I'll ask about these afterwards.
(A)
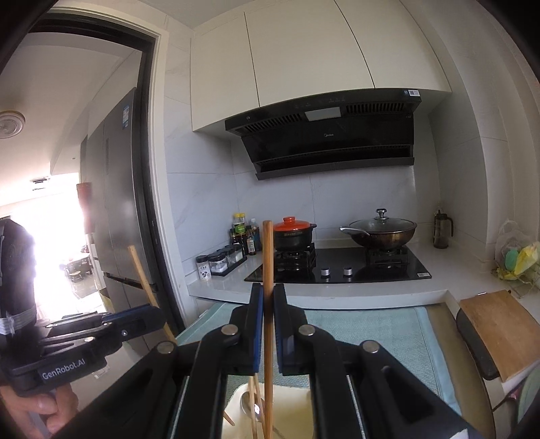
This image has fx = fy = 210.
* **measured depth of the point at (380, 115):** 0.73 metres
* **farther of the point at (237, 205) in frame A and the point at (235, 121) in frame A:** The point at (237, 205) in frame A
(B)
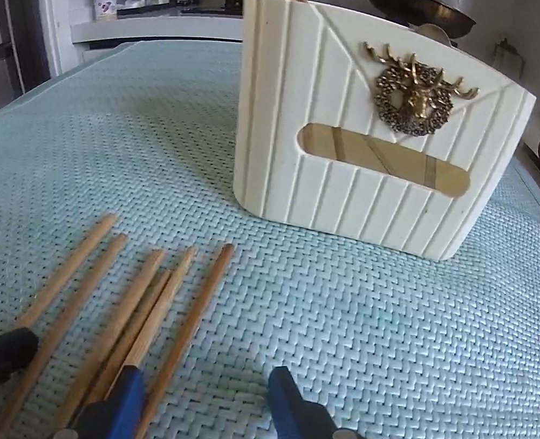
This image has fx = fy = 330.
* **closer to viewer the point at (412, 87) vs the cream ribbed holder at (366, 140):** The point at (412, 87)
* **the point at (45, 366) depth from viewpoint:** 0.11 metres
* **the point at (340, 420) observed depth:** 0.11 metres
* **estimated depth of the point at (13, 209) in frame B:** 0.18 metres
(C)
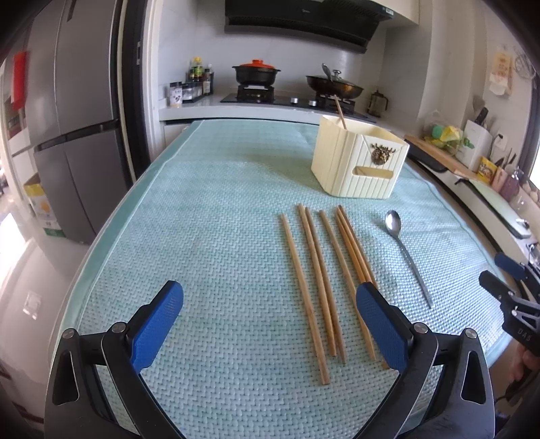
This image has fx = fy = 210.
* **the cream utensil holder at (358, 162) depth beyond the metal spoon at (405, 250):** 0.05 metres
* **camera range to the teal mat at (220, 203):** 0.32 metres
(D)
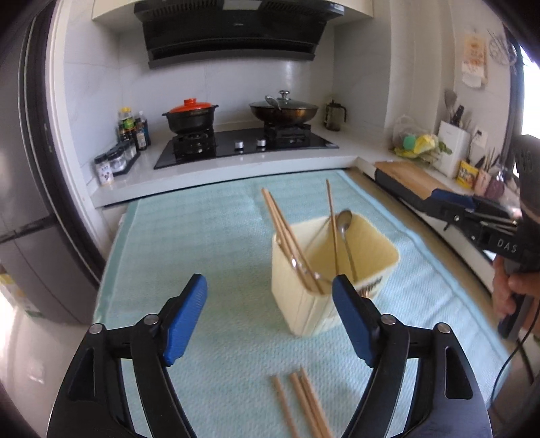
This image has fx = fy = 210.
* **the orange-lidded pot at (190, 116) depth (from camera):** 0.71 metres
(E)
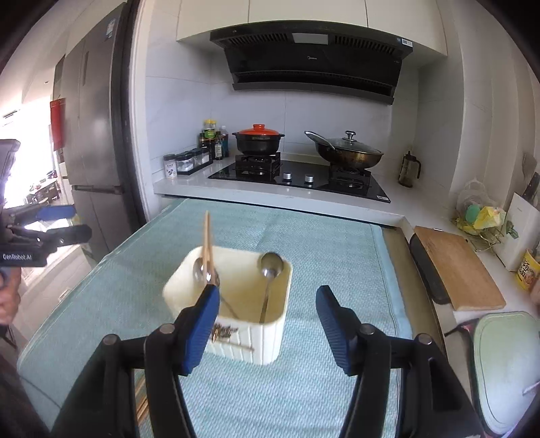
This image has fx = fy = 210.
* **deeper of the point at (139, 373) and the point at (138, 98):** The point at (138, 98)
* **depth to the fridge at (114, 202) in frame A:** 0.92 metres
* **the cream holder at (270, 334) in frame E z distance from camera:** 0.22 metres
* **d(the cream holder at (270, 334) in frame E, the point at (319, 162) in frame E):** 1.10 metres
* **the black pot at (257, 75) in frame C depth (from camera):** 0.82 metres
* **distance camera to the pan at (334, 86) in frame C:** 0.82 metres
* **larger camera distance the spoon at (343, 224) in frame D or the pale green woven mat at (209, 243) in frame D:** The pale green woven mat
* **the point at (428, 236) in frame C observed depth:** 0.31 metres
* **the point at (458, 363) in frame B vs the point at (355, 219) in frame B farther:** The point at (355, 219) in frame B
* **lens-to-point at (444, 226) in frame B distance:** 0.18 metres
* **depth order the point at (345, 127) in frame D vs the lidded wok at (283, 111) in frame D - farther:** The point at (345, 127) in frame D
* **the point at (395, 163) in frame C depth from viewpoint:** 0.33 metres
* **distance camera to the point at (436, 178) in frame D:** 0.65 metres
